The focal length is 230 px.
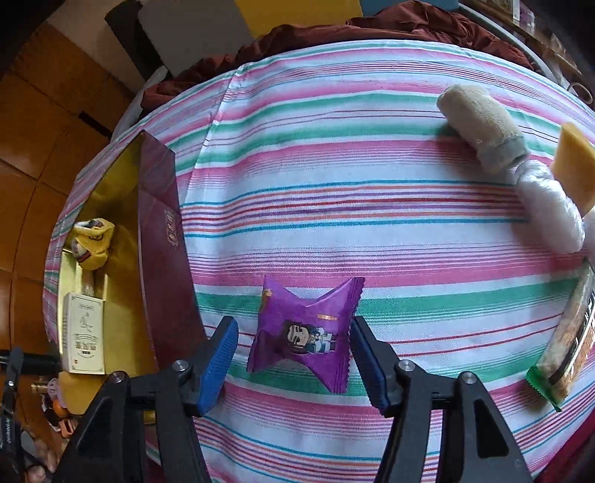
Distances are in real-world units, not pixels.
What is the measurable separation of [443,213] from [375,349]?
0.107m

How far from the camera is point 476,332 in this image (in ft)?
0.337

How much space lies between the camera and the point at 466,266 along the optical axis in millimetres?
115

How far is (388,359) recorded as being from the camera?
7.7 cm

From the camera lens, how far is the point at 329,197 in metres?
0.158

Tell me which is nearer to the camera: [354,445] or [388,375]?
[388,375]

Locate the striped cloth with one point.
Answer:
(372, 208)

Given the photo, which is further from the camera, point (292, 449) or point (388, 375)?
point (292, 449)

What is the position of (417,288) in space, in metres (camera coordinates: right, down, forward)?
(0.077, 0.019, 0.124)

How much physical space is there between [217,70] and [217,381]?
532 mm

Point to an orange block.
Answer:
(575, 167)

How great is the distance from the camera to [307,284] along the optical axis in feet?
0.480

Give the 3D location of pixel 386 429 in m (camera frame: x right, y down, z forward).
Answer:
(0.061, 0.110, 0.106)

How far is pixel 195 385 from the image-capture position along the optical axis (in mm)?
64

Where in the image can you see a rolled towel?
(480, 126)

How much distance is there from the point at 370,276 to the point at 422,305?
0.038 m

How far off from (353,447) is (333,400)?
41 millimetres

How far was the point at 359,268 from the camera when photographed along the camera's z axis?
13.9cm

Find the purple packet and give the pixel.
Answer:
(306, 331)

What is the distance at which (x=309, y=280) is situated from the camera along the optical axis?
147 mm

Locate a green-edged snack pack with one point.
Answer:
(565, 353)
